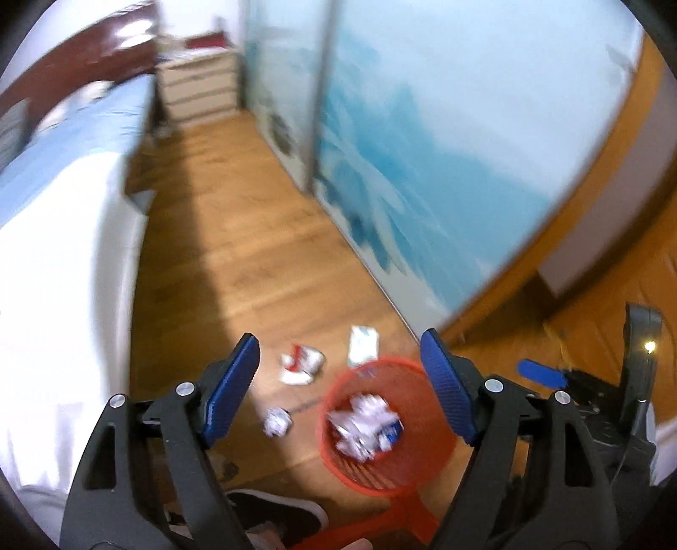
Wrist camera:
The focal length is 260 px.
(1) How far do you reckon the point at x=343, y=131 is from the point at x=198, y=130 (centimeters)? Round it. Tell me briefly.
Solution: 126 cm or so.
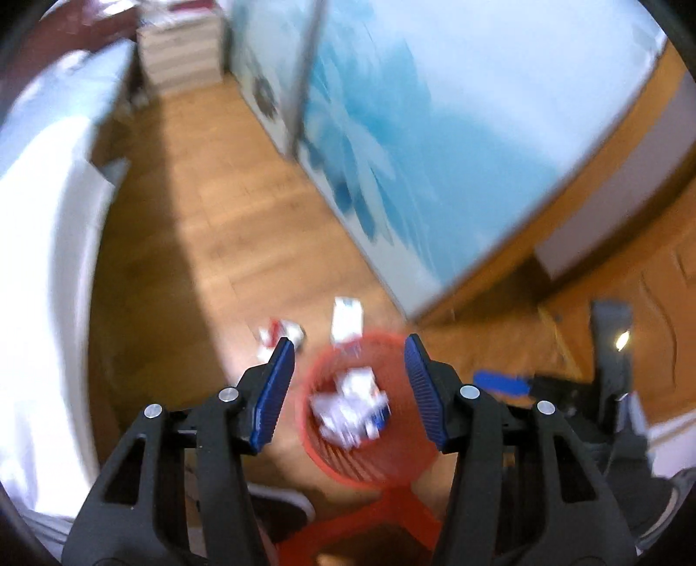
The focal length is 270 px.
(2) How far do you reckon the point at x=297, y=259 is from the point at x=330, y=423 (centimeters)? Round it. Tell me briefly.
Solution: 49 cm or so.
